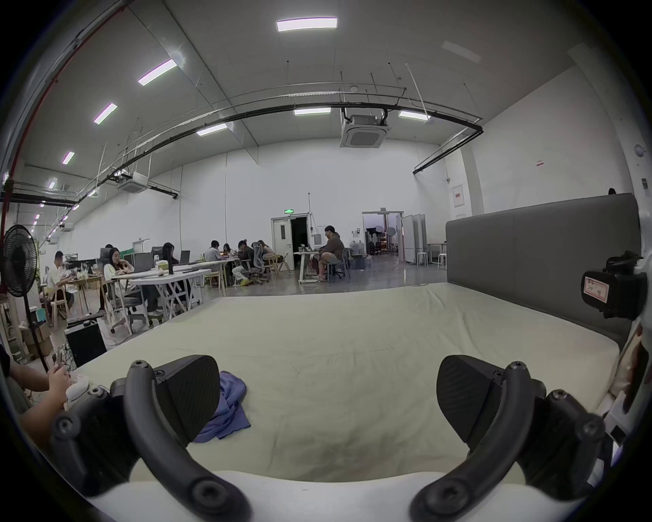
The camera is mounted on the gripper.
relative depth the surface at x=359, y=151 wrt the surface at x=393, y=421 - 22.1 feet
front-most of the surface at x=341, y=402, the surface at x=323, y=112 - the surface at x=341, y=402
measured depth of the surface at x=406, y=166 - 23.4 feet
